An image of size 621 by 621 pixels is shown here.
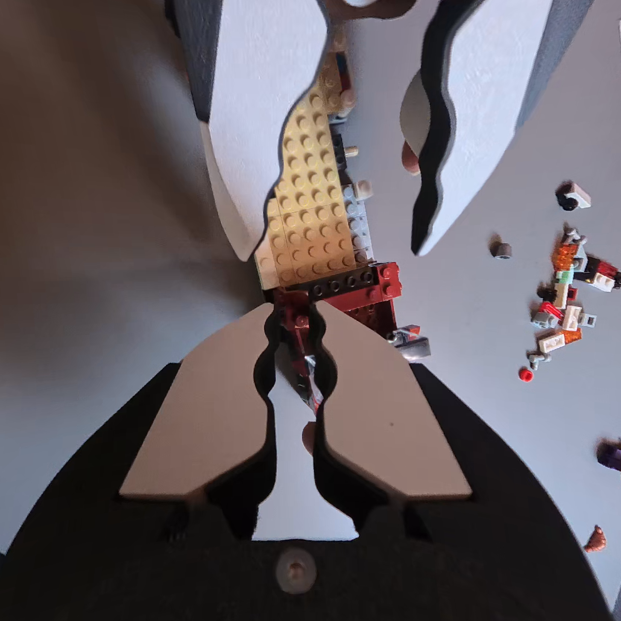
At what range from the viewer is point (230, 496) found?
0.065 metres

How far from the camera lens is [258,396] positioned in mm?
82

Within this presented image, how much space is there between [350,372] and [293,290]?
67mm

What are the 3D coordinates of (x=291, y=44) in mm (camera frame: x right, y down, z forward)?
(-5, -68, 92)

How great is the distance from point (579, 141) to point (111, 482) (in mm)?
294

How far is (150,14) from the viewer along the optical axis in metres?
0.160

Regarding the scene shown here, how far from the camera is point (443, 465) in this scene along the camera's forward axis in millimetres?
68

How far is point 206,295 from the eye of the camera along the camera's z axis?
7.01 inches

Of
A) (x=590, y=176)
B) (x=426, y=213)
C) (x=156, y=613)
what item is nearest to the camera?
(x=156, y=613)

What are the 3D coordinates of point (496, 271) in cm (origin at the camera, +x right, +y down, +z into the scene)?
(11.5, -2.3, 22.1)

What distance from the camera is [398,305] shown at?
0.206m

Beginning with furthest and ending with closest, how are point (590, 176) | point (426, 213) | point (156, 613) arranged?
point (590, 176) > point (426, 213) > point (156, 613)

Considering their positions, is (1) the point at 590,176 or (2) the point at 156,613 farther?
(1) the point at 590,176

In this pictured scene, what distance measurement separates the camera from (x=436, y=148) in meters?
0.126

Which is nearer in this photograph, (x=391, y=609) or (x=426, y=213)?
(x=391, y=609)

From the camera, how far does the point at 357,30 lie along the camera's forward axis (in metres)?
0.185

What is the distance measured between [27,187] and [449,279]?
22.3cm

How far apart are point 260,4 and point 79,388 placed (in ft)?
0.567

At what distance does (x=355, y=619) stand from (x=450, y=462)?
35 mm

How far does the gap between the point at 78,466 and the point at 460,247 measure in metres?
0.212

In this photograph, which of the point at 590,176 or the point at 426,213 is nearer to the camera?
the point at 426,213

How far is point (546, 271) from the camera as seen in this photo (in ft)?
0.755

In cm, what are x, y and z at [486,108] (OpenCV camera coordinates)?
(5.5, -6.2, 11.4)
